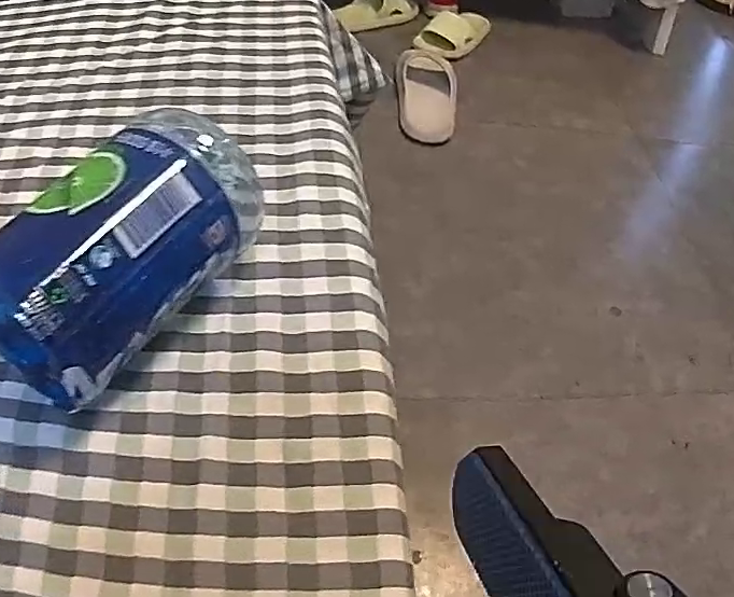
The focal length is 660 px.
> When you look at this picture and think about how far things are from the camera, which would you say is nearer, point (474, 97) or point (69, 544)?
point (69, 544)
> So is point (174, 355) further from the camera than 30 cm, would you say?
no
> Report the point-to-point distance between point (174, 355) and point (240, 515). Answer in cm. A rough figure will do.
7 cm
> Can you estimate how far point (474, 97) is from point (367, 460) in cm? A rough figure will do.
120 cm
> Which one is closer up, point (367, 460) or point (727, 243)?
point (367, 460)
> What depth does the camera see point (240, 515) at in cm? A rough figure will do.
21 cm
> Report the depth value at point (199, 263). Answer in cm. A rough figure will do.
23 cm
